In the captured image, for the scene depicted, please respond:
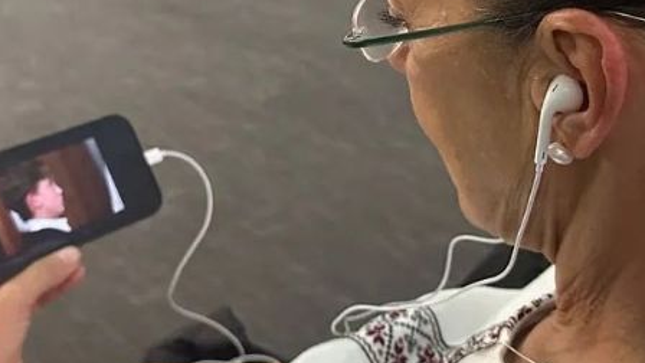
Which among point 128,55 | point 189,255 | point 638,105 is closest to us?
point 638,105

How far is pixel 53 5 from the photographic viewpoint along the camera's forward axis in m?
3.11

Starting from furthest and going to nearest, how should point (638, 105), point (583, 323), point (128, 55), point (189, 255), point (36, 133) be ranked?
point (128, 55)
point (36, 133)
point (189, 255)
point (583, 323)
point (638, 105)

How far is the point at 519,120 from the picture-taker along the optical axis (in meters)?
0.63

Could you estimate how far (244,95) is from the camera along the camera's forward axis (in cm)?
255

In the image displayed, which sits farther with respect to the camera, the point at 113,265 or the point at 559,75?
the point at 113,265

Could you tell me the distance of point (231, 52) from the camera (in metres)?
2.81

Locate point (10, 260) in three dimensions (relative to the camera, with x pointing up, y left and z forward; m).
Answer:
(-0.07, 0.27, 0.98)

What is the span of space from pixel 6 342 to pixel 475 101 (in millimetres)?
468

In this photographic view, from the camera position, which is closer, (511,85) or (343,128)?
(511,85)

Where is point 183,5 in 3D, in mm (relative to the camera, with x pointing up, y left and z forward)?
(505, 398, 3171)

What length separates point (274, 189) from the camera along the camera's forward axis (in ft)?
7.06

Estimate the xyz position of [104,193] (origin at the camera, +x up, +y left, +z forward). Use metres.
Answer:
(-0.01, 0.21, 1.07)

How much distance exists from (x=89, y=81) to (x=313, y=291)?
0.99 m

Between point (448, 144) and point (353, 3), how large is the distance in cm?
263

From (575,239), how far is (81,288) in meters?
1.28

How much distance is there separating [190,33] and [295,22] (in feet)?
1.04

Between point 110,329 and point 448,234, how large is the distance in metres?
0.64

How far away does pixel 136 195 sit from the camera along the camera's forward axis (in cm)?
109

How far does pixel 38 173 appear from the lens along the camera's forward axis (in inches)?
40.5

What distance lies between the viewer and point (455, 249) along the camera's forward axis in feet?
6.62

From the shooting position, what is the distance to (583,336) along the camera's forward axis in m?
0.66

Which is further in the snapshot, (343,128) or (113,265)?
(343,128)
